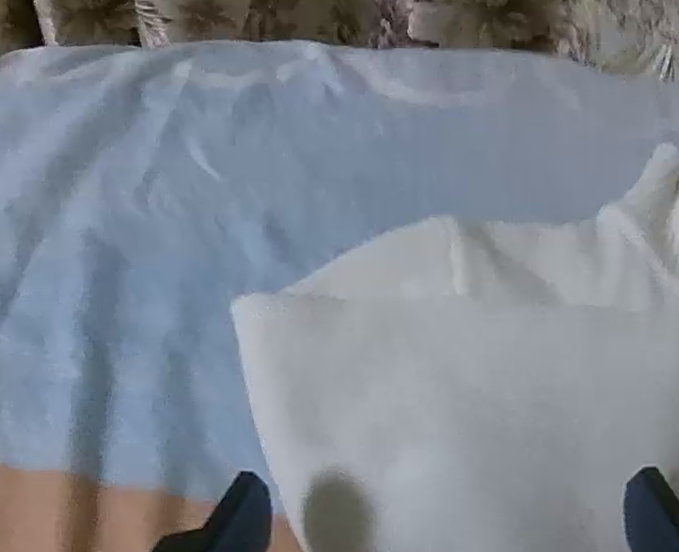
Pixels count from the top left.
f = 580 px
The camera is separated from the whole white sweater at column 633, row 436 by 13.8 cm.
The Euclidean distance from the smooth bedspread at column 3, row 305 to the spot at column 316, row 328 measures 12.1 cm.
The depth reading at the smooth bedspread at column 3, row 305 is 18.7 cm.
